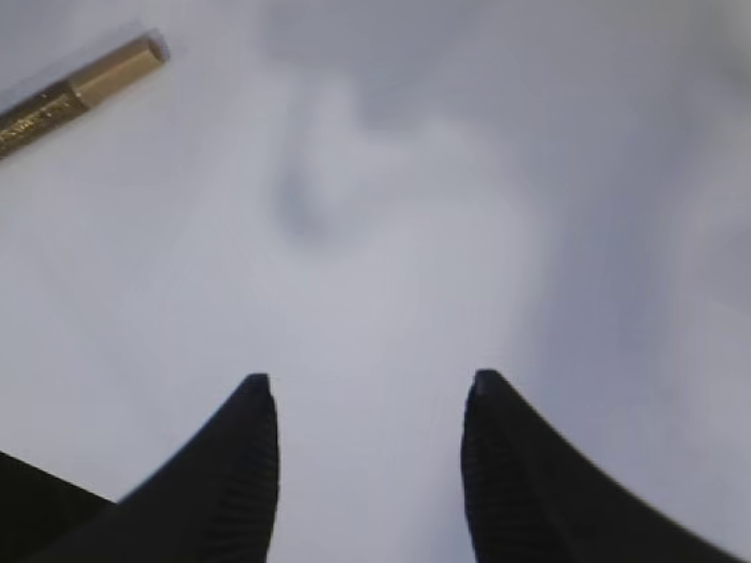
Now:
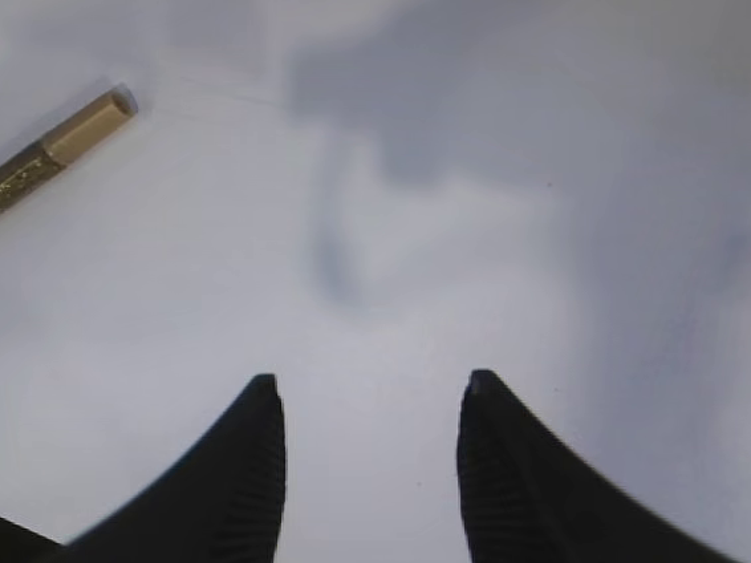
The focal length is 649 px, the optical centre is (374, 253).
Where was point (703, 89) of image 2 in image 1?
[720, 89]
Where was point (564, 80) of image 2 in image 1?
[593, 67]
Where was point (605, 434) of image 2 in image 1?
[592, 400]
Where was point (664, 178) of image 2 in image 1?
[674, 169]
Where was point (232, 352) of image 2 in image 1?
[247, 303]
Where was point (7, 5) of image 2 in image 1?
out of view
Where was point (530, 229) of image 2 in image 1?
[545, 206]
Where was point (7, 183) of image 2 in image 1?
[28, 120]
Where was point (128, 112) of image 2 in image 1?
[160, 58]
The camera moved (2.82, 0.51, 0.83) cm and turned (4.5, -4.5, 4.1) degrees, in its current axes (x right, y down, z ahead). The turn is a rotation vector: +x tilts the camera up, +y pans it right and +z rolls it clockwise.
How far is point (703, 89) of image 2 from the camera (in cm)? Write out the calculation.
Match in image 1: (720, 89)
Lens distortion: small
With the camera's turn undone = (720, 89) rotated by (-4.5, 4.5, -4.1) degrees = (770, 109)
Disparity in x = 770 − 703 = 67 px
Pixels from centre = 770 − 374 = 396 px
Depth = (focal length × move right − pixels from centre × move ahead) ÷ disparity = (649 × 2.82 − 396 × 0.83) ÷ 67 = (1830.18 − 328.68) ÷ 67 = 1501.5 ÷ 67 = 22.4 cm
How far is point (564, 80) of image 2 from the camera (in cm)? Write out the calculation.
Match in image 1: (593, 67)
Lens distortion: small
With the camera's turn undone = (593, 67) rotated by (-4.5, 4.5, -4.1) degrees = (634, 99)
Disparity in x = 634 − 564 = 70 px
Pixels from centre = 634 − 374 = 260 px
Depth = (focal length × move right − pixels from centre × move ahead) ÷ disparity = (649 × 2.82 − 260 × 0.83) ÷ 70 = (1830.18 − 215.8) ÷ 70 = 1614.38 ÷ 70 = 23.1 cm
